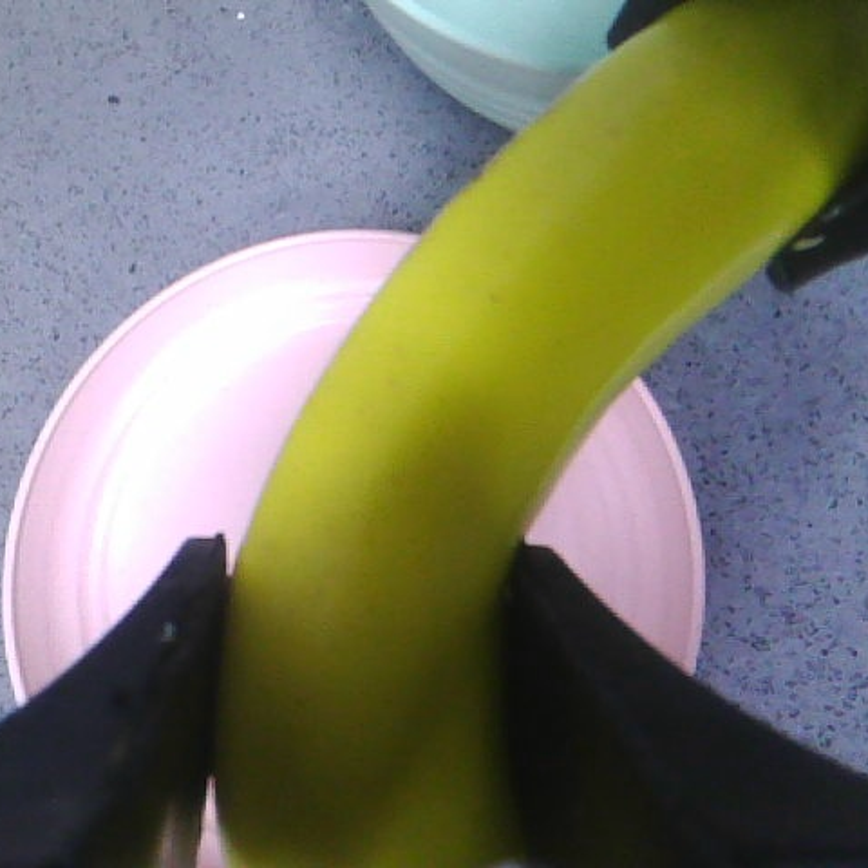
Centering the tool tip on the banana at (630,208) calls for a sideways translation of 32 mm right.
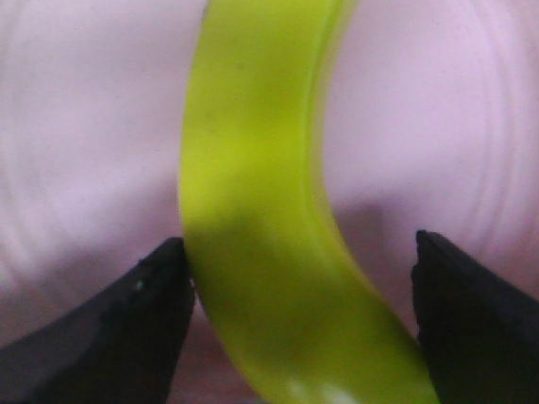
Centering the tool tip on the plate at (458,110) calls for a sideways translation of 55 mm right.
